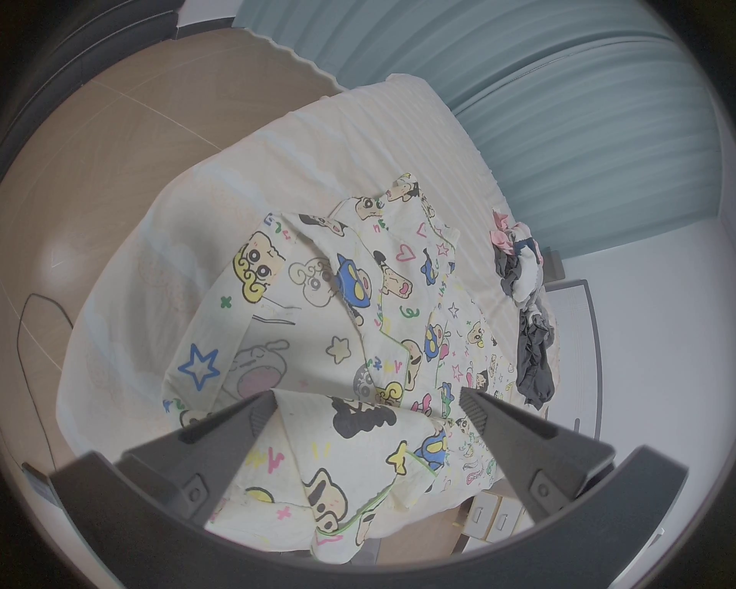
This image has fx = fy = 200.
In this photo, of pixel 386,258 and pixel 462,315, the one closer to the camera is pixel 386,258.
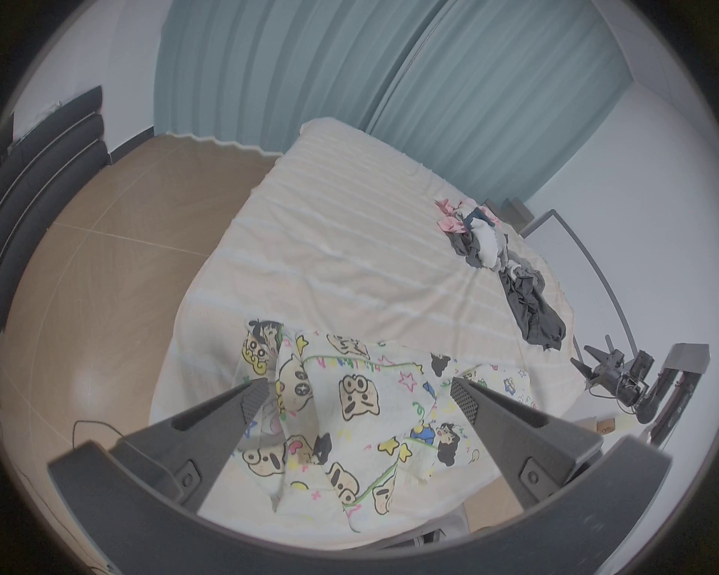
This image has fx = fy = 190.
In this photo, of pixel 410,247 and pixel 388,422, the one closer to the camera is pixel 388,422.
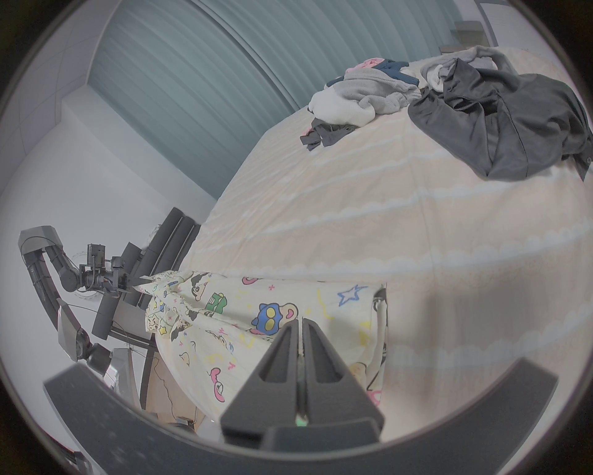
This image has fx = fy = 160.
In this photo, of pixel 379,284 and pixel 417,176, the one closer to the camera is pixel 379,284.
